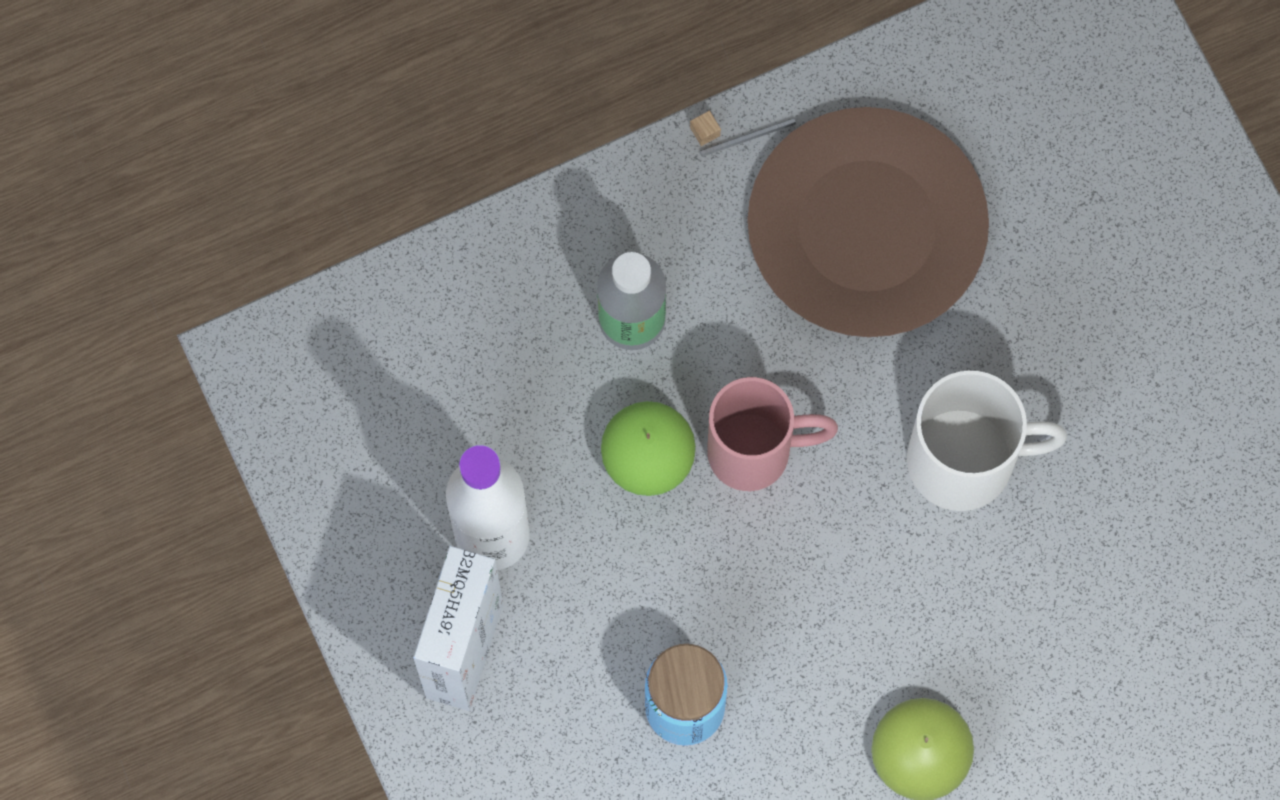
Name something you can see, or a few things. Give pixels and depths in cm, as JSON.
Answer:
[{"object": "jar", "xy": [685, 694], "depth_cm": 284.5}, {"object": "plate", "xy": [868, 222], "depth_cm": 305.8}]

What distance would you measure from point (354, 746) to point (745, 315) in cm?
92.7

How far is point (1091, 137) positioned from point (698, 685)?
59.3 cm

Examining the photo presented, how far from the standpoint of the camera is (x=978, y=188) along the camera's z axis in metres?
3.052

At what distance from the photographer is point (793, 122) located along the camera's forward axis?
10.102 feet

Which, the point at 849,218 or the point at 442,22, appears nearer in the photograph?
the point at 849,218

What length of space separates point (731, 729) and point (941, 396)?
12.28 inches

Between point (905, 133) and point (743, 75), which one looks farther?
point (743, 75)

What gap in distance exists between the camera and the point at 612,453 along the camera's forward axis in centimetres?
295.2

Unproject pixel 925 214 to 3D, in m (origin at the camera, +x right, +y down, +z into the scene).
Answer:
(0.234, -0.152, 3.059)

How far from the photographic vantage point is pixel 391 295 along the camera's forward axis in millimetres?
3047

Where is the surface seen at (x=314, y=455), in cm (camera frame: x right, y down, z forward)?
(-26.3, 4.5, 301.2)

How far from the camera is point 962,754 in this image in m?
2.885

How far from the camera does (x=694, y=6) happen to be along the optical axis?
3983 mm

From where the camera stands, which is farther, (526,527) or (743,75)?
(743,75)

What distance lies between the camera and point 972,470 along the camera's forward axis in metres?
3.003

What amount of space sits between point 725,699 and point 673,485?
18.8 cm

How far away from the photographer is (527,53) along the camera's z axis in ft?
13.024
